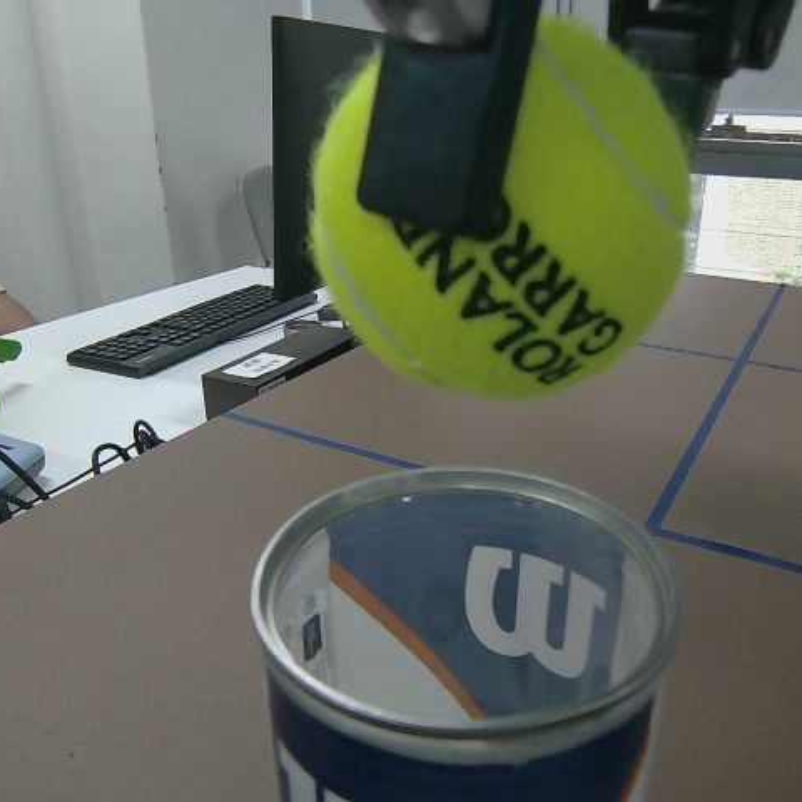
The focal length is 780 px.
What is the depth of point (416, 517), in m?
0.169
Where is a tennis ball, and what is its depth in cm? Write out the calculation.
Location: (522, 313)
Edge pixels: (315, 255), (689, 176)
Size in the image = sqrt((689 - 315)^2 + (255 - 176)^2) = 382 px
True size ≈ 5.3 cm
Distance = focal length * true size / size in the image = 780 * 5.3 / 382 = 10.8 cm
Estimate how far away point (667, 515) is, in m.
0.565
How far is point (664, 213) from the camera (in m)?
0.104
